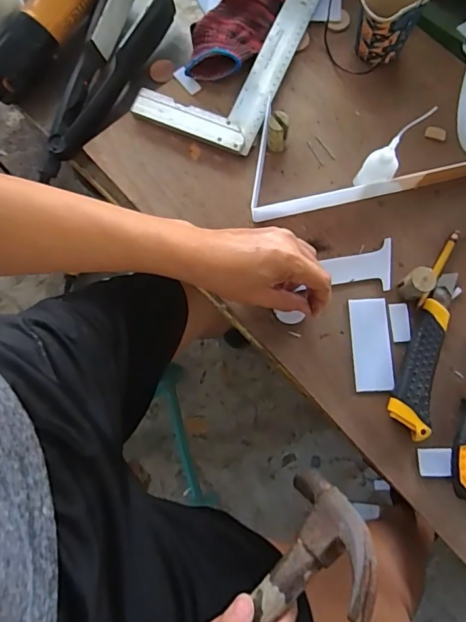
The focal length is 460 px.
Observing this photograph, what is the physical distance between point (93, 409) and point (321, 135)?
395 mm

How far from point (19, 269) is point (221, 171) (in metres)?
0.240

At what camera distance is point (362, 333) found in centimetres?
48.3

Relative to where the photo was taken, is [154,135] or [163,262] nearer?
[163,262]

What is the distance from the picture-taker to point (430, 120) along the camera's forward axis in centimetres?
50.4

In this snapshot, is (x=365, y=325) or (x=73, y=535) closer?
(x=73, y=535)

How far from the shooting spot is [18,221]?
0.354 metres

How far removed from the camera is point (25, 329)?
51.5cm

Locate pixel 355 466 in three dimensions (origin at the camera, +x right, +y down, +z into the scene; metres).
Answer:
(0.301, 0.363, 1.177)

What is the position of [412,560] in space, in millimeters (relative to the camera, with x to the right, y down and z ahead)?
(255, 340, 700)

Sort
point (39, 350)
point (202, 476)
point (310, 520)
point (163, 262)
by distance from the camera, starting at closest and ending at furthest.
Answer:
point (163, 262) < point (310, 520) < point (39, 350) < point (202, 476)

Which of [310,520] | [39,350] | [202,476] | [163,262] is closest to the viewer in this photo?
[163,262]

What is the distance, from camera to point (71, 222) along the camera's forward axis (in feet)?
1.205

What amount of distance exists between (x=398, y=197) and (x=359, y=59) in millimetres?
187

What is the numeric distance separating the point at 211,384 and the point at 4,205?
0.936 meters

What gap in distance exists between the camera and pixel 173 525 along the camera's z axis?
0.527 meters

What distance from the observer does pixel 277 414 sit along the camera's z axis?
3.947 feet

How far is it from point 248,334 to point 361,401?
0.135 m

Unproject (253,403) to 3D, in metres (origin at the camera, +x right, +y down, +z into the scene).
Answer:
(0.056, 0.220, 1.217)

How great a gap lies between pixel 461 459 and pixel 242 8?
563mm

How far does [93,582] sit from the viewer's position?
43.6 centimetres

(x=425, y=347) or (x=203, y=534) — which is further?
(x=203, y=534)

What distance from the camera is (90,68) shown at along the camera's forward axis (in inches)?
21.28
